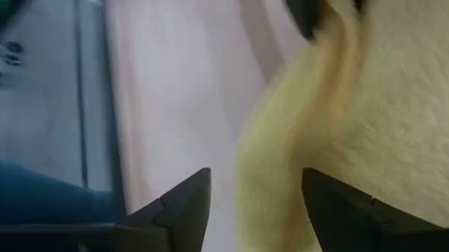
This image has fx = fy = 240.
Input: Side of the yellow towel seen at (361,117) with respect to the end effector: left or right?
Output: For the yellow towel, it's right.
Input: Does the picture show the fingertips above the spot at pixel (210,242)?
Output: Yes.
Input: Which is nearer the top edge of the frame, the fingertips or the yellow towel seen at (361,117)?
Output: The yellow towel seen at (361,117) is nearer the top of the frame than the fingertips.
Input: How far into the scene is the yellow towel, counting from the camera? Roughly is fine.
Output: 0.11 m.
